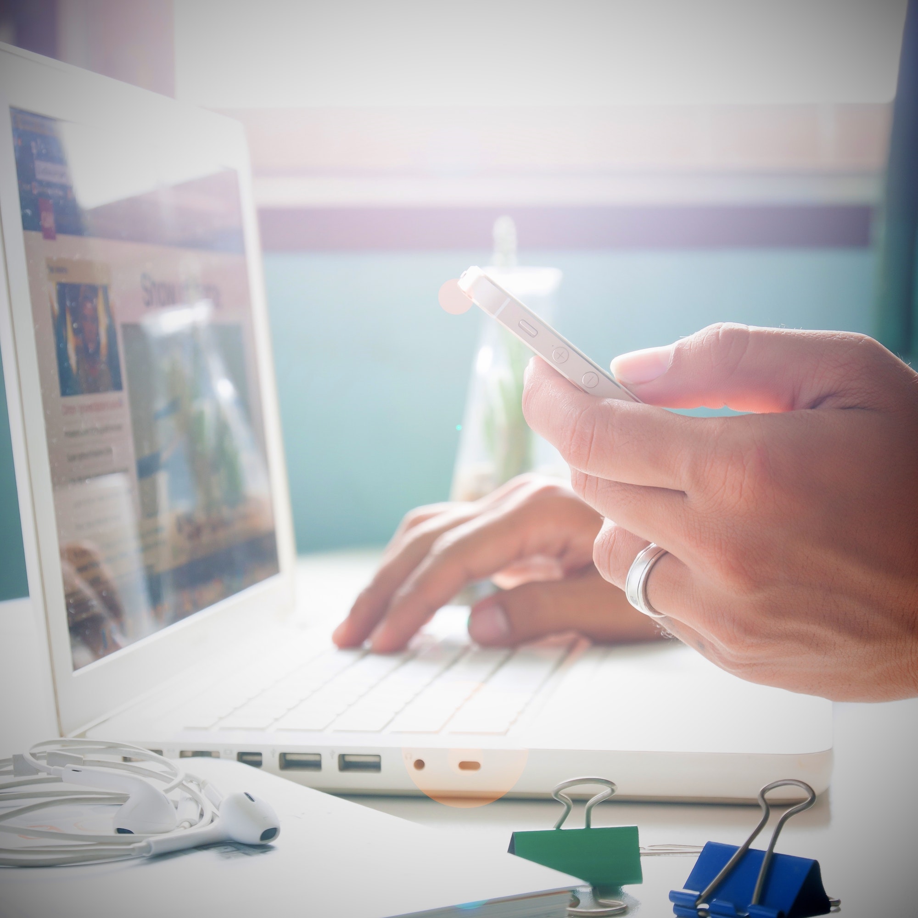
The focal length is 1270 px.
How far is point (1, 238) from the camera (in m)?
0.38
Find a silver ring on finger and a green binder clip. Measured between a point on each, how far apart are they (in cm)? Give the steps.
Silver ring on finger: pixel (641, 578), depth ≈ 35.5 cm
Green binder clip: pixel (584, 847), depth ≈ 30.9 cm
Gap in the image plane ≈ 6.4 cm
Depth gap = 35.5 − 30.9 = 4.6 cm
Distance = √(gap in the image plane² + depth gap²) = √(6.4² + 4.6²) = 7.9 cm
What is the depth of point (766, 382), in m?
0.34
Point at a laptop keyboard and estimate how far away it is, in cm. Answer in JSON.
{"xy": [383, 690], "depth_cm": 43.2}
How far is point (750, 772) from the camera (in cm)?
35.9
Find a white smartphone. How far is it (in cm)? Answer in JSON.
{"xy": [540, 337], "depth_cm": 33.9}
